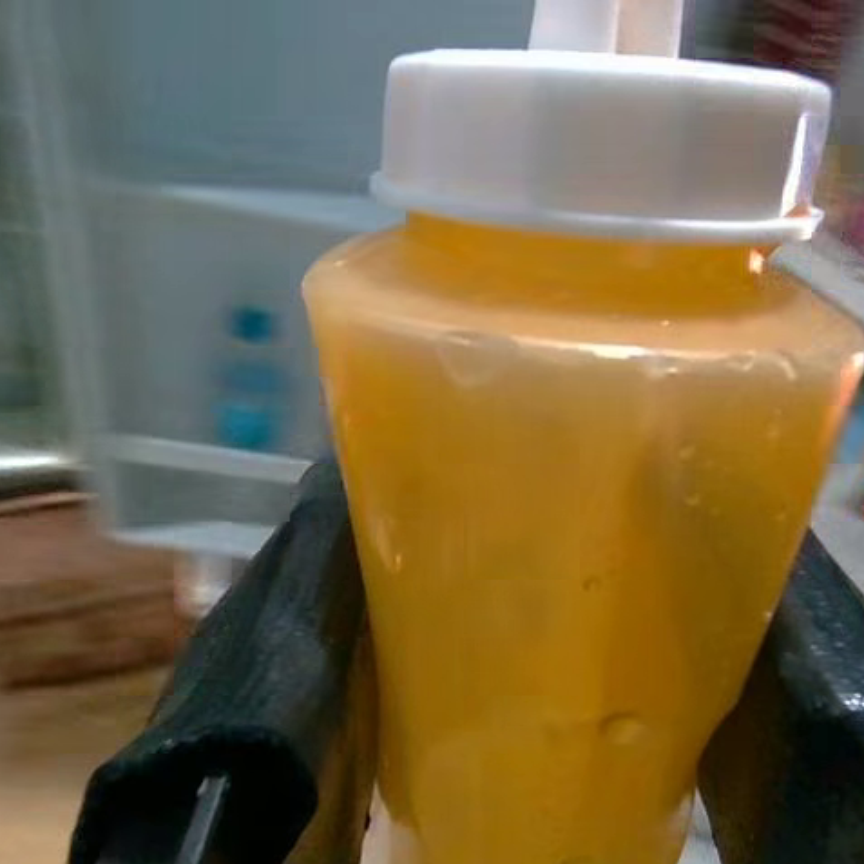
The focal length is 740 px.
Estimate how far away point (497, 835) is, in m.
0.07
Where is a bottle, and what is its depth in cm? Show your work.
Location: (578, 643)
Opposite edges: (344, 473), (851, 397)
Size in the image = √((851 − 344)² + (473 − 397)²) = 513 px
True size ≈ 4.2 cm
Distance from the camera = focal length × true size / size in the image = 740 × 4.2 / 513 = 6.1 cm
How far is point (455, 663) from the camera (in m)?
0.06
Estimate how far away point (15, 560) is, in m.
0.77
